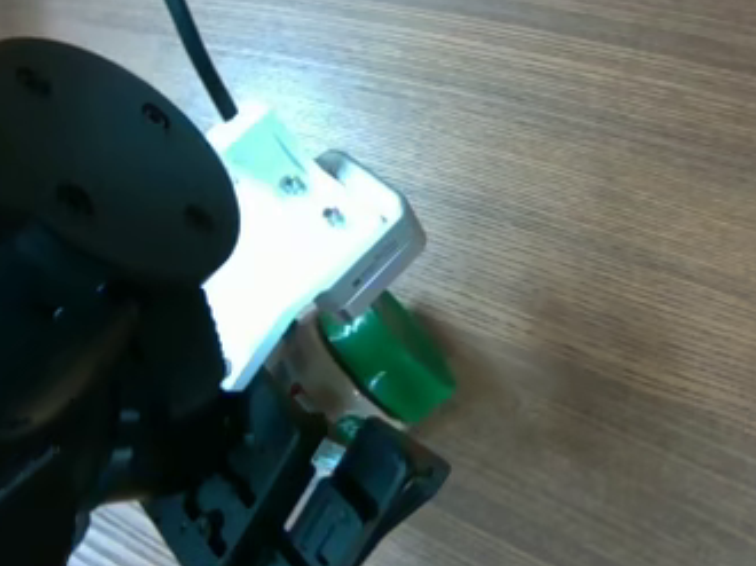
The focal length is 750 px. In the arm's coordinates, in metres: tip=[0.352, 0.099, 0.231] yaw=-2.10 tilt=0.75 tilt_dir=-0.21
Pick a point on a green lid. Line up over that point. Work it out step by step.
Green lid: pixel (383, 349)
Spot straight below the gripper: (590, 453)
Offset right in the image ≈ -0.076 m
Offset up in the image ≈ 0.041 m
Image right, in the arm's axes = (cos(yaw), sin(yaw)) = (cos(-2.10), sin(-2.10)) = (-0.505, -0.863)
Image up, in the arm's axes = (-sin(yaw), cos(yaw)) = (0.863, -0.505)
Move = offset right · image right + offset up · image up = -0.076 · (-0.505, -0.863) + 0.041 · (0.863, -0.505) = (0.074, 0.045) m
New position = tip + move = (0.352, 0.099) + (0.074, 0.045) = (0.426, 0.144) m
Distance to move = √(0.074² + 0.045²) = 0.087 m
Already lined up (within 0.02 m)? 0.087 ≥ 0.02, so no
